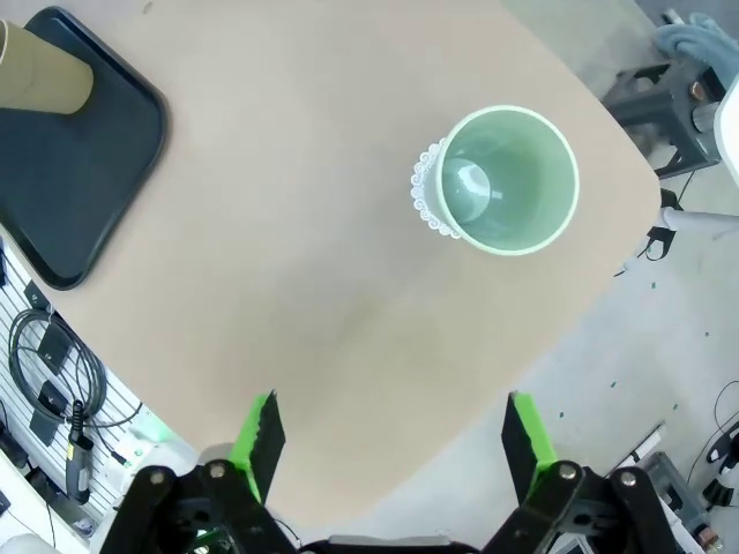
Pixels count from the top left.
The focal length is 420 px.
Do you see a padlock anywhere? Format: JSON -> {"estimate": false}
Give the 3D distance separating the point at (486,58) and the mint cup near (508,178). Give it in cm. Roughly is fine. Format: JSON -> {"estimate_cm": 13}
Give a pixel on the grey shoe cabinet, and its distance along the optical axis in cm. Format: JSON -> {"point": null, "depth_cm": null}
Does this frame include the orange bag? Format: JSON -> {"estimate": false}
